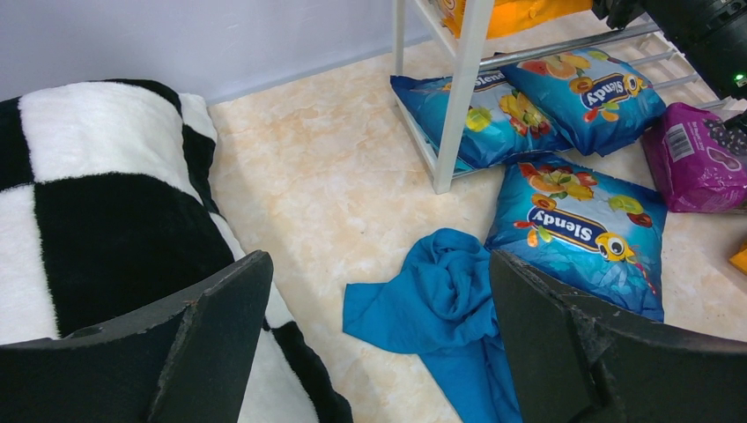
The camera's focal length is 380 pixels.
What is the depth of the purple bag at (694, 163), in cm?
48.2
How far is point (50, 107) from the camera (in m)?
0.34
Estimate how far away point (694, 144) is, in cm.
44.5
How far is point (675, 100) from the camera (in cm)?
57.8
